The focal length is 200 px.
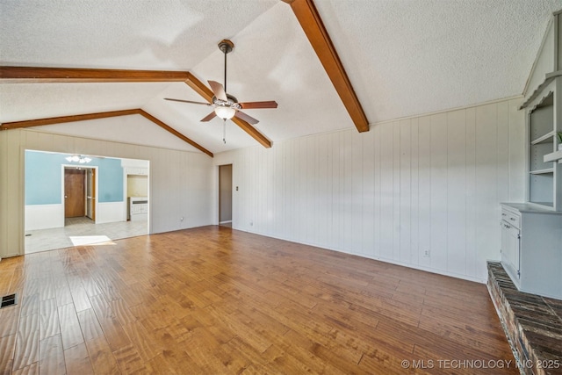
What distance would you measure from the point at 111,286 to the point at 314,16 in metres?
4.21

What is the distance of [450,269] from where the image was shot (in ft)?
10.1

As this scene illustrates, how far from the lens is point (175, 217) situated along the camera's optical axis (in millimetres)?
6383

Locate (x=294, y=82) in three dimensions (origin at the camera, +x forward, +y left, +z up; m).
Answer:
(3.24, -0.22, 1.69)

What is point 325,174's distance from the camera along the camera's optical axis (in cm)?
447

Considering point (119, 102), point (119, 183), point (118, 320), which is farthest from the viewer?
point (119, 183)

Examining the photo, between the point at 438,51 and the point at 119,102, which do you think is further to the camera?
the point at 119,102

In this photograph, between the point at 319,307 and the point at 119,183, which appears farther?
the point at 119,183

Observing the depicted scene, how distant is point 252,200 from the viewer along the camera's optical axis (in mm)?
6082

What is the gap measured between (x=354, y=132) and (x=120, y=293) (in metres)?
4.54

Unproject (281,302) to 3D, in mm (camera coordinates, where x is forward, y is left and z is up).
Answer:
(2385, -5, -1369)

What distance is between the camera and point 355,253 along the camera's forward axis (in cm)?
404

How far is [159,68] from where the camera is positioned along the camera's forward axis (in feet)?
10.3

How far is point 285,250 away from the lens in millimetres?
4348

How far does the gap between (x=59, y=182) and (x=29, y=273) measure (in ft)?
18.2

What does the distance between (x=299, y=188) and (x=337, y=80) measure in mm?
2612

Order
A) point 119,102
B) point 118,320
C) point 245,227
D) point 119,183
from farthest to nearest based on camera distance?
point 119,183 → point 245,227 → point 119,102 → point 118,320

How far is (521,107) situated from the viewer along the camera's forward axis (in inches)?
103

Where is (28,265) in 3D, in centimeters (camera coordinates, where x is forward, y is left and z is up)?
(344, 433, -134)

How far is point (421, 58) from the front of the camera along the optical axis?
8.05ft

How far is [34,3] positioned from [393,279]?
4.72 metres

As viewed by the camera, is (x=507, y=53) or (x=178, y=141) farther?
(x=178, y=141)

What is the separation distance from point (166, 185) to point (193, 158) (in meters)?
1.28
